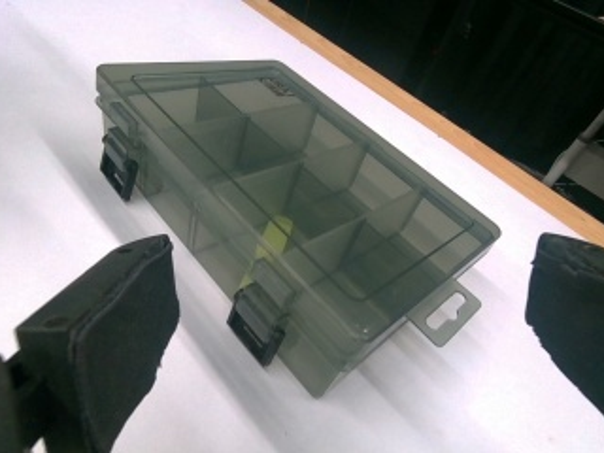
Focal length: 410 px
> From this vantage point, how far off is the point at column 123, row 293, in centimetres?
7.1 centimetres
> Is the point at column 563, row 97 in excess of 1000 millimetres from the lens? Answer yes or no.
Yes
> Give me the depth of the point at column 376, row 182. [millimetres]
269 millimetres
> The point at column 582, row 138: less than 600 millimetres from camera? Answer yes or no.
No
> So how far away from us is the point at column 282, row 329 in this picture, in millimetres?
162 millimetres
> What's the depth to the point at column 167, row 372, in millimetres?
166 millimetres
